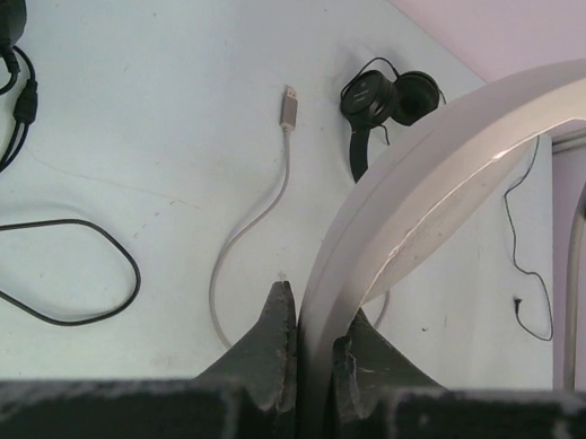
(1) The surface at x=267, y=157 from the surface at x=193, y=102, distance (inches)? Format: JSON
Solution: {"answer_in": 3.7}
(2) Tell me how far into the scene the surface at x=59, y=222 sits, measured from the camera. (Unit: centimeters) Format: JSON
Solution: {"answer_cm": 39.1}
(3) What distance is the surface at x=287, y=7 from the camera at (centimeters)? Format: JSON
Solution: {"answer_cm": 58.1}
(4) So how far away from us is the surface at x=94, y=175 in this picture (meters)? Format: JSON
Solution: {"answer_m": 0.419}
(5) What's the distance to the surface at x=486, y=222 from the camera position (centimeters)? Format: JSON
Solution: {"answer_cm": 76.6}
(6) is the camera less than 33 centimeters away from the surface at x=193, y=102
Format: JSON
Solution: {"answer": false}
